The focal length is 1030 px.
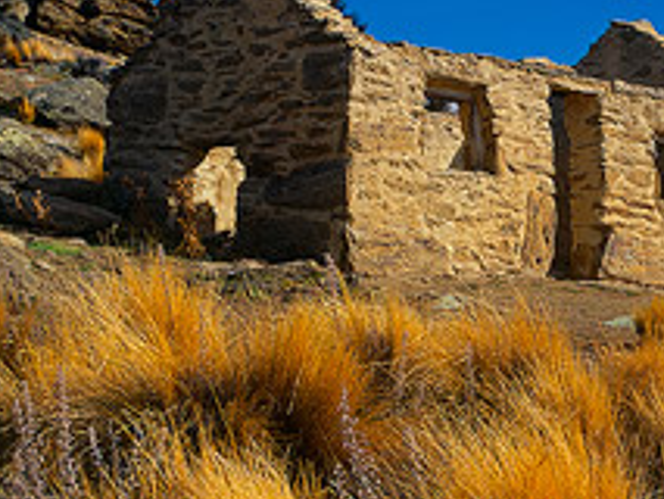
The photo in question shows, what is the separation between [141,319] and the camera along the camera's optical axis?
189 inches

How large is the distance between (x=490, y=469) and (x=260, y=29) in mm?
8744

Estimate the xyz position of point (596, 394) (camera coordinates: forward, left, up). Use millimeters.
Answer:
(4086, -1102, -594)

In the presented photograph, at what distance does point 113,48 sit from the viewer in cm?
2608

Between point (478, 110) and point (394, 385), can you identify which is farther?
point (478, 110)

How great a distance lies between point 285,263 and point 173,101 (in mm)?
3433

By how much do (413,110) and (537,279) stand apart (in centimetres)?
211

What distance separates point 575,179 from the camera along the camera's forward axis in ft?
39.1

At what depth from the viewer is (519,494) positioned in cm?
285

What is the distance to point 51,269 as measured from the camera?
7.70 metres

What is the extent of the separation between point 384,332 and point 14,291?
2.17 metres

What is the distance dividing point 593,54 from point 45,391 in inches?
477

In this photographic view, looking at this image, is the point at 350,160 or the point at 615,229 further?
the point at 615,229

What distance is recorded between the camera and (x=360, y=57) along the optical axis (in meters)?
10.1

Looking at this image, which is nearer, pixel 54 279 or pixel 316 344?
pixel 316 344

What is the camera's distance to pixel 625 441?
399cm

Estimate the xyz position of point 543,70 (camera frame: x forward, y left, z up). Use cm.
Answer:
(1160, -248, 203)

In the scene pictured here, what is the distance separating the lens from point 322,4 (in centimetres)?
1087

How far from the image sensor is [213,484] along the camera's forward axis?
282 cm

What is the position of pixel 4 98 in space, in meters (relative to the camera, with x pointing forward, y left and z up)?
(19.69, 4.94, 2.44)

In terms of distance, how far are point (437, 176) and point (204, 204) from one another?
2.22 meters

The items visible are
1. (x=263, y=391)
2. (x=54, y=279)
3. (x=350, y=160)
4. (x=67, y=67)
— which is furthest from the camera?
(x=67, y=67)

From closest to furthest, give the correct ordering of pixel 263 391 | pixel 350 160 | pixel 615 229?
1. pixel 263 391
2. pixel 350 160
3. pixel 615 229
